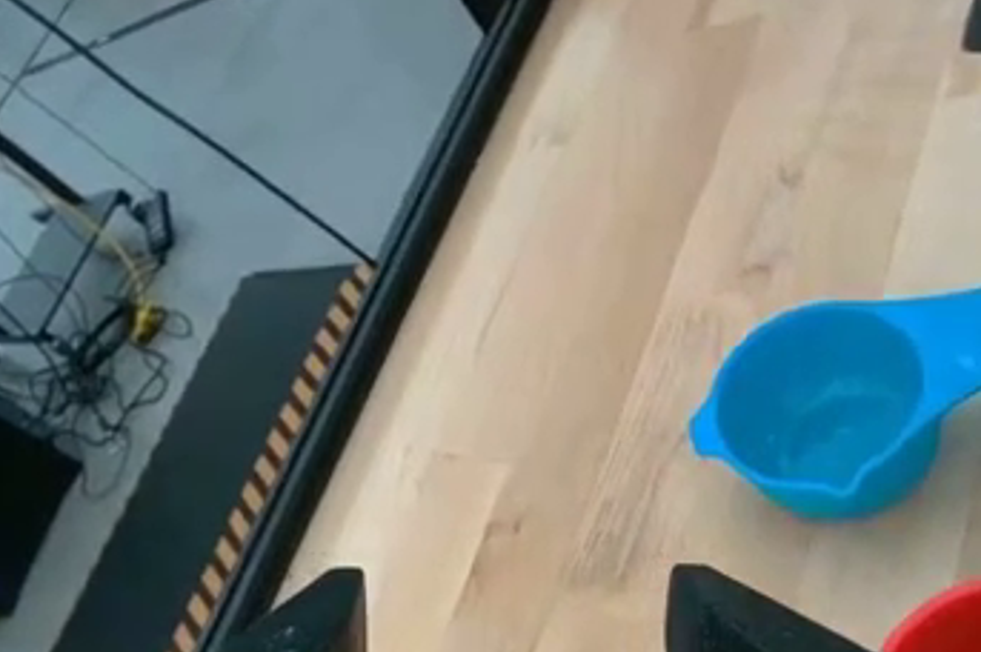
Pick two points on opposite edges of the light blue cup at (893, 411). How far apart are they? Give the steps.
Actual size ≈ 6.6 cm
Endpoints: (879, 301), (905, 496)
Size in the image = √((905 - 879)² + (496 - 301)²) = 197 px
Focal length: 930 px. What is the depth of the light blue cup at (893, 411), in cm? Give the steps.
Distance from the camera = focal length · actual size / size in the image = 930 · 6.6 / 197 = 31.2 cm
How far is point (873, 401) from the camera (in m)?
0.330
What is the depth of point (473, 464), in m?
0.443
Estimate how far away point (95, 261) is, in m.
2.864
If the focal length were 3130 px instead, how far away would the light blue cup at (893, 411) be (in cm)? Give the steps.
Distance from the camera = focal length · actual size / size in the image = 3130 · 6.6 / 197 = 104.9 cm
